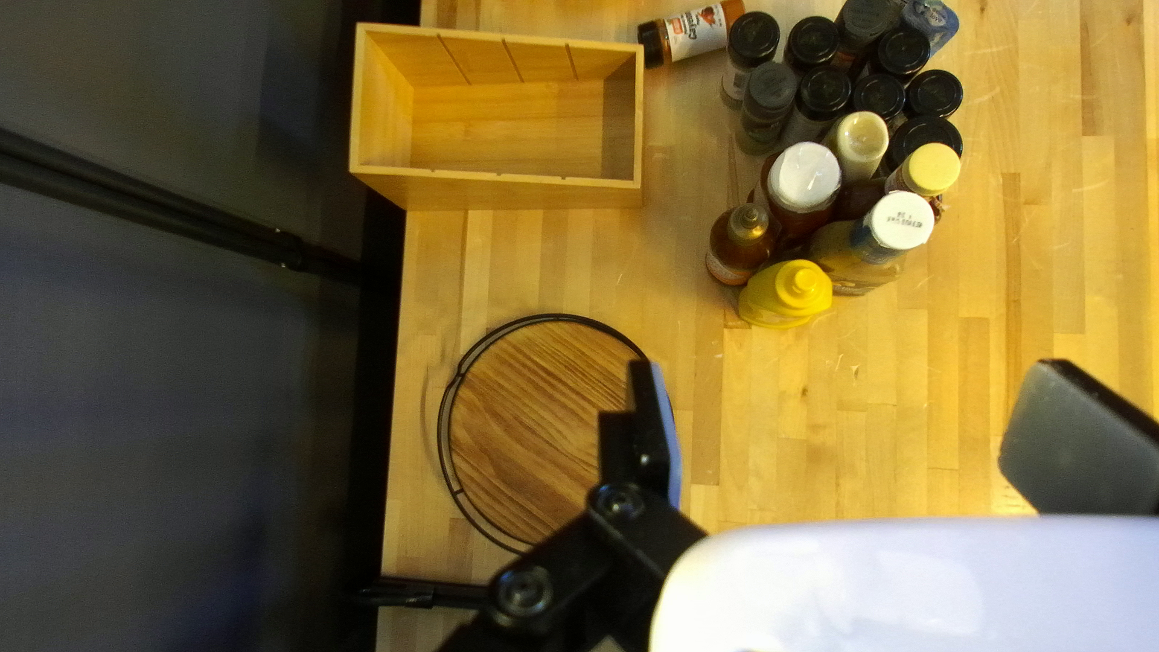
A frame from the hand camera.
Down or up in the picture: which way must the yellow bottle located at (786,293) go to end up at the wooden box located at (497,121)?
Up.

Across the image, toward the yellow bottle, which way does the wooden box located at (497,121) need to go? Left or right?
Right.

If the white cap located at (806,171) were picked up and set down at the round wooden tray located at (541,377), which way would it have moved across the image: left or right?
Left.

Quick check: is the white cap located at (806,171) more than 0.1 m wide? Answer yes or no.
No.

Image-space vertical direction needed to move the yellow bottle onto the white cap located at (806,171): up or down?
Up.

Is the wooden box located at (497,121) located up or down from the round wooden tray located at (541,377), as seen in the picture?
Up.

